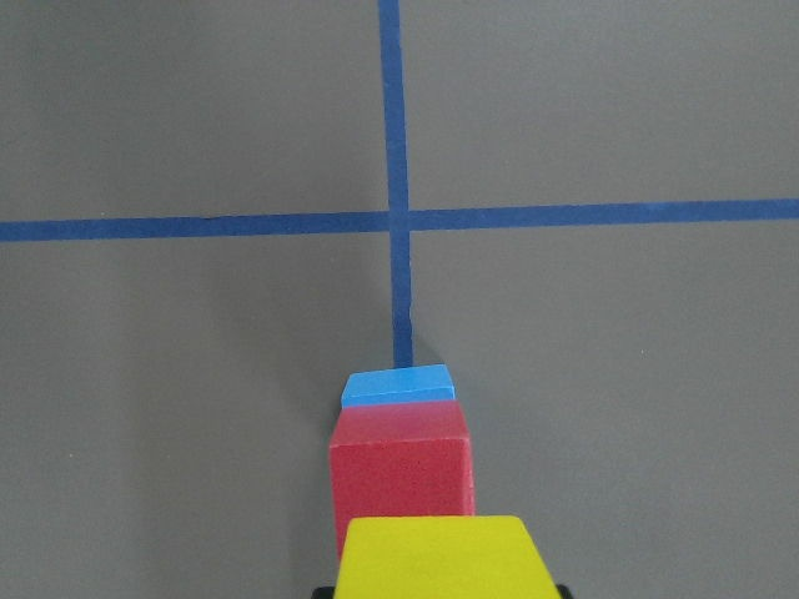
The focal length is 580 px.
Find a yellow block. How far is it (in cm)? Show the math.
Location: (447, 559)
Opposite edges: (342, 557), (541, 557)
Size in the image = 541 - 342 = 199 px
Actual size ≈ 4.8 cm
Depth = focal length * actual size / size in the image = 580 * 4.8 / 199 = 14.0 cm
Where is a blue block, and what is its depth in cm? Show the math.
Location: (396, 386)
Opposite edges: (344, 390), (452, 381)
Size in the image = sqrt((452 - 344)^2 + (390 - 381)^2) = 108 px
Actual size ≈ 4.8 cm
Depth = focal length * actual size / size in the image = 580 * 4.8 / 108 = 25.8 cm
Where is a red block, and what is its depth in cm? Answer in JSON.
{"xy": [402, 479], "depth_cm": 20.9}
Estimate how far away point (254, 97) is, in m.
0.279
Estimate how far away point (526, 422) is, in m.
0.293
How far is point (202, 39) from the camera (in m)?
0.276
